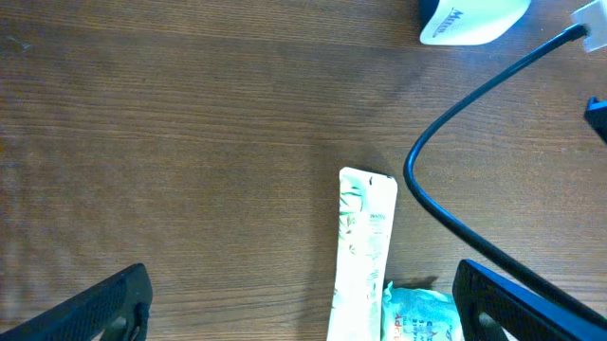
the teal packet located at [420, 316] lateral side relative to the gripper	right
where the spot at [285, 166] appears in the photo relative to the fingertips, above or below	above
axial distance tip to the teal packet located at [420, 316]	11.9 centimeters
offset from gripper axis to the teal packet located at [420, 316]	10.5 centimeters to the right, 16.7 centimeters down
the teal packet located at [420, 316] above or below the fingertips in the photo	below
